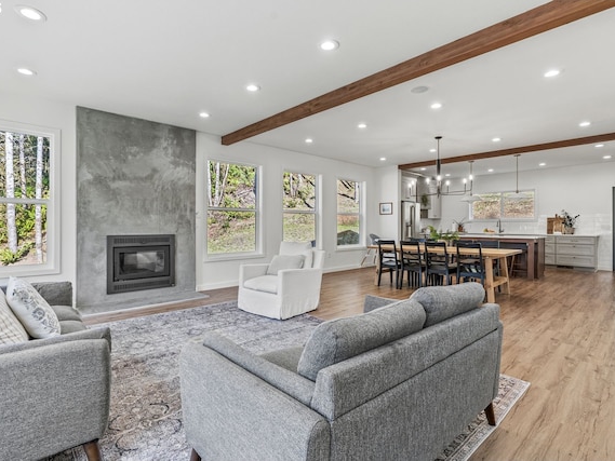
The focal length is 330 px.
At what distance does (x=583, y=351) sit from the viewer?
9.98 ft

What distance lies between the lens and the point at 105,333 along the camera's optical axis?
5.71ft

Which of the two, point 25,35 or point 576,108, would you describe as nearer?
point 25,35

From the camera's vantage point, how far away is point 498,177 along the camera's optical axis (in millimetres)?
9594

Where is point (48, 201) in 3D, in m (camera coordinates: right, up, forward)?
(-3.35, 0.38, 4.15)

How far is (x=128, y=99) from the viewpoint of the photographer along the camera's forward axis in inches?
159

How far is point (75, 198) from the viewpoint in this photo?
4294 mm

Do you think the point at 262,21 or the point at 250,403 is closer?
the point at 250,403

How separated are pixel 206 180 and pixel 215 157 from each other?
1.50 ft

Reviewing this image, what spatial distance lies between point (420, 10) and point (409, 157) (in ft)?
18.0

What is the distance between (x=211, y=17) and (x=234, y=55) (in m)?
0.56

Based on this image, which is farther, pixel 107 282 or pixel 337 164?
pixel 337 164

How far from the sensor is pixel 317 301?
14.3 feet

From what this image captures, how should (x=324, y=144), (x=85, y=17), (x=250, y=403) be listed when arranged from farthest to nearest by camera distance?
(x=324, y=144) → (x=85, y=17) → (x=250, y=403)

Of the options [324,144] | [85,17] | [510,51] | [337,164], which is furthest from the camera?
[337,164]

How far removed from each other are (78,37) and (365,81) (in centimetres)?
260

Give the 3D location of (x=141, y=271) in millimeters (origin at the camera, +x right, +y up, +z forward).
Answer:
(-2546, -627, 4951)

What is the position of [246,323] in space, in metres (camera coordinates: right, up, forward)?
(-0.70, -1.07, 3.76)

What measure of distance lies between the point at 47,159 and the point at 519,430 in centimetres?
553

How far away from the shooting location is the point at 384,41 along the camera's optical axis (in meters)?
2.75

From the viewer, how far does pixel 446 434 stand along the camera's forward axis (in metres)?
1.47

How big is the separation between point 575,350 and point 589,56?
8.74 feet

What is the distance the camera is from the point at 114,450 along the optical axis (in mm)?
1621
